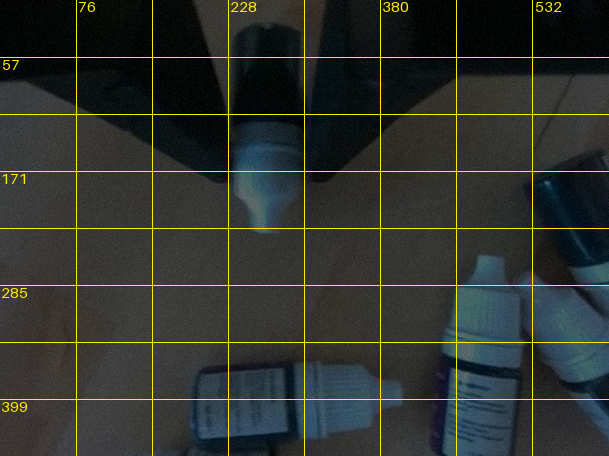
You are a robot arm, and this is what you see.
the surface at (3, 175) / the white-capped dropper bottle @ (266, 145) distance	76 millimetres.
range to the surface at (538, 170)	111 millimetres.
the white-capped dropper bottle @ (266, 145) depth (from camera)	95 millimetres.
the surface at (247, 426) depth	90 millimetres.
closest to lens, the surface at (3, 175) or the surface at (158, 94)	The surface at (158, 94).
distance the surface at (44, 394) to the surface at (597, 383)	137 millimetres.
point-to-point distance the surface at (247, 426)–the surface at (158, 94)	70 millimetres.
